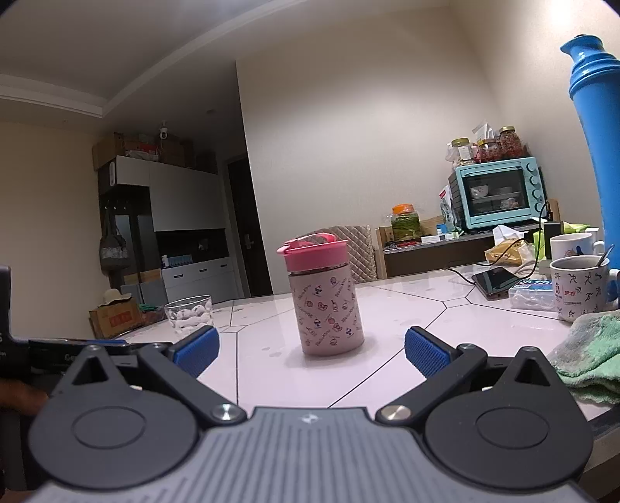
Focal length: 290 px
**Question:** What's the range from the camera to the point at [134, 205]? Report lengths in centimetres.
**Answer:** 231.9 cm

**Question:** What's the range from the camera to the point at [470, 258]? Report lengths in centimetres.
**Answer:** 124.7 cm

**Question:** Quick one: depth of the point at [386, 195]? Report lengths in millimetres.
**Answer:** 1493 mm

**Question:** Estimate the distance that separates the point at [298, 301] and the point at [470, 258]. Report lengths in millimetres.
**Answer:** 1191 mm

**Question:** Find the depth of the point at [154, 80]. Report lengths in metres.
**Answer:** 1.608 m

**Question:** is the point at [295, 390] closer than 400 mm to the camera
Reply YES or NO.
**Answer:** YES

